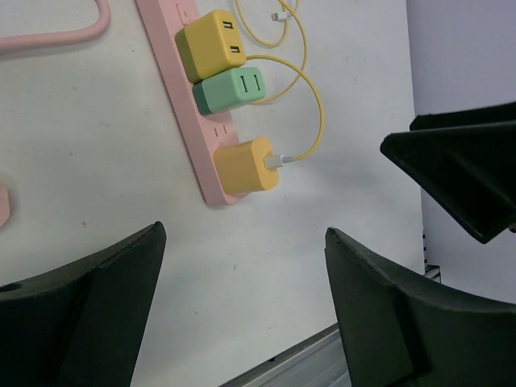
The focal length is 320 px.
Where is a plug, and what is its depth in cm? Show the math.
Location: (210, 46)
Edge pixels: (181, 55), (239, 34)
Apparent size = √((239 − 181)² + (55 − 34)²) = 62 px
Actual size ≈ 5.0 cm
Depth = focal length × actual size / apparent size = 320 × 5.0 / 62 = 25.8 cm
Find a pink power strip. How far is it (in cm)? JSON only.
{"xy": [212, 132], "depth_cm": 27.6}
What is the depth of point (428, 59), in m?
0.76
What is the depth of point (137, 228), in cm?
25.5
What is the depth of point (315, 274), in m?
0.42
